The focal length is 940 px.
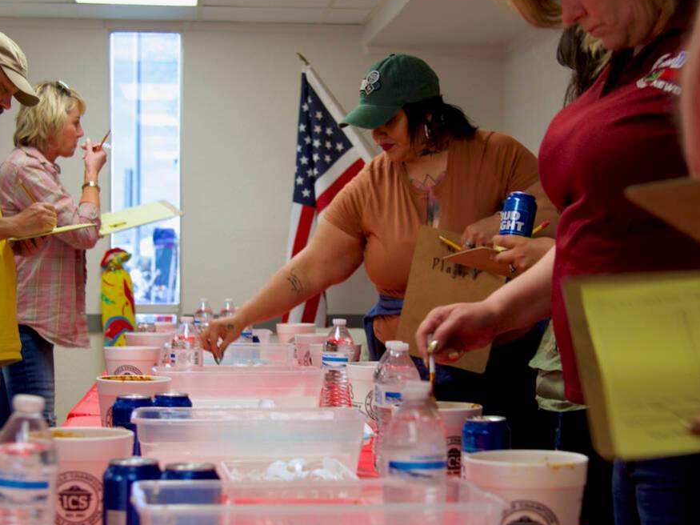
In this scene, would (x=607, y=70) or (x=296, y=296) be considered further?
(x=296, y=296)

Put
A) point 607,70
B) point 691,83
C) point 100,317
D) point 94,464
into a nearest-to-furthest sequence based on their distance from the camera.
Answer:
1. point 691,83
2. point 94,464
3. point 607,70
4. point 100,317

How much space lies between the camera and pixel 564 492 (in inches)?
39.0

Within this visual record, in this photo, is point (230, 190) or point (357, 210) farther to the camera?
point (230, 190)

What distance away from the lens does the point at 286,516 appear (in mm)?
859

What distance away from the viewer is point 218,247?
18.9ft

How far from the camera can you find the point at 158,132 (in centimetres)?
576

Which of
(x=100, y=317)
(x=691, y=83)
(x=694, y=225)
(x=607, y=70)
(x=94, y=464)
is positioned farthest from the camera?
(x=100, y=317)

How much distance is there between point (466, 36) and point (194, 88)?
65.9 inches

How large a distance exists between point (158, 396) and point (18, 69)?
1.59m

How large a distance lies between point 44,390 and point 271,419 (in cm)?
202

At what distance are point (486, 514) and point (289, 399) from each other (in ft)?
4.10

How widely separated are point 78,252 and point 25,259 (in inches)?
7.6

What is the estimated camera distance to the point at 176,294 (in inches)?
226

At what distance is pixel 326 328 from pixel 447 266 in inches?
132

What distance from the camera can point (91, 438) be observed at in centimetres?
111

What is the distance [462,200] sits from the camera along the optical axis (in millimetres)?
2534

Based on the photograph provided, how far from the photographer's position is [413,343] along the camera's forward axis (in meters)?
2.30

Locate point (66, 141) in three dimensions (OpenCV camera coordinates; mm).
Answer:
(-1068, -457, 3517)

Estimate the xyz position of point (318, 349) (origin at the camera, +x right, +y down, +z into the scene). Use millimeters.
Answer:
(-92, 248, 2677)

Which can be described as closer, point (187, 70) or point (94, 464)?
point (94, 464)

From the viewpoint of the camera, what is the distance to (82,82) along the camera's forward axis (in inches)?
221

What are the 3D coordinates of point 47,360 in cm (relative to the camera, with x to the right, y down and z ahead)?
(-106, 34, 327)
